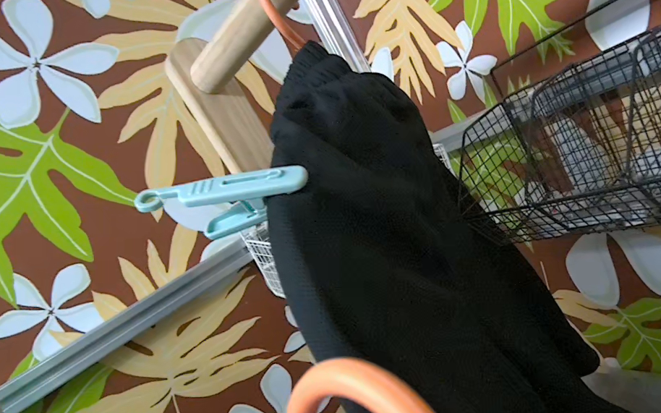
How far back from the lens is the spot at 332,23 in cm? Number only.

80.5

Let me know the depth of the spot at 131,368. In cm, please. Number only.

65.0

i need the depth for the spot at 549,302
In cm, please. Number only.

52.3

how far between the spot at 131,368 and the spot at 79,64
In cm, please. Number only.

34.2

